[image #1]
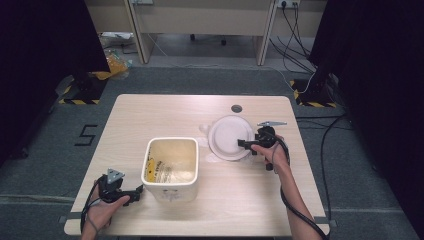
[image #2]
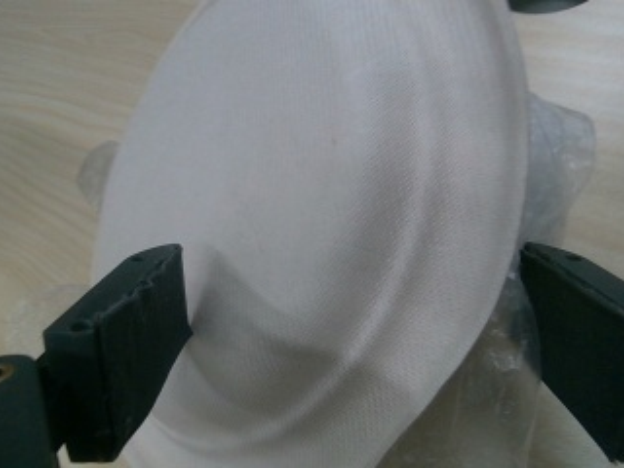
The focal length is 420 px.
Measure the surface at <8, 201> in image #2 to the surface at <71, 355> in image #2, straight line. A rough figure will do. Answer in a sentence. The real-world distance between the surface at <8, 201> in image #2 and the surface at <71, 355> in image #2 is approximately 23 cm.
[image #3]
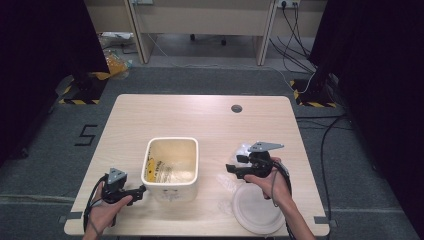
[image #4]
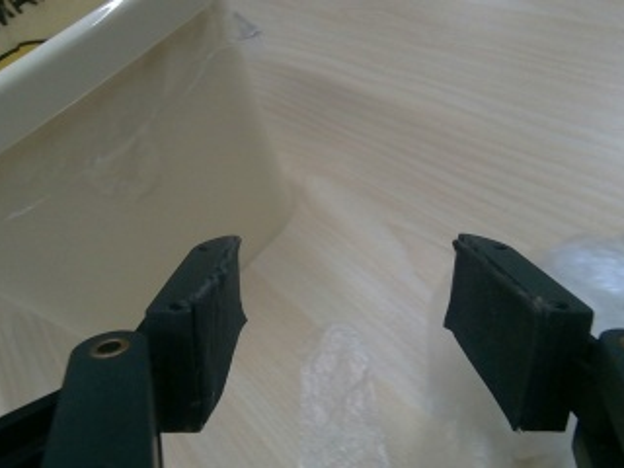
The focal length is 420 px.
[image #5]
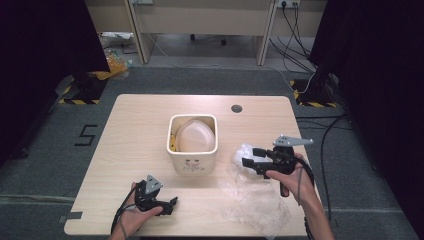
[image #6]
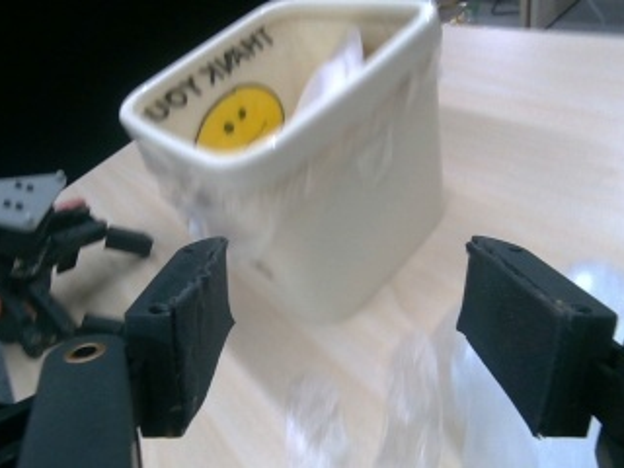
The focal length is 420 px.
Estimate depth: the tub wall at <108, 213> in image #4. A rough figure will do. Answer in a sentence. The depth at the tub wall at <108, 213> in image #4 is 18 cm.
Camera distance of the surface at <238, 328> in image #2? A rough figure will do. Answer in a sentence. Along the camera's viewing axis, the surface at <238, 328> in image #2 is 9 cm out.
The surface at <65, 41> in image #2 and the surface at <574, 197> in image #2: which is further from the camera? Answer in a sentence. Ranking the surface at <65, 41> in image #2 and the surface at <574, 197> in image #2 by depth, the farther comes out as the surface at <65, 41> in image #2.
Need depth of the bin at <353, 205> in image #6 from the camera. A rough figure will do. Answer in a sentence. The depth at the bin at <353, 205> in image #6 is 23 cm.
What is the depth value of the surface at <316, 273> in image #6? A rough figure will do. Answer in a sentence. The surface at <316, 273> in image #6 lies at roughly 25 cm from the camera.
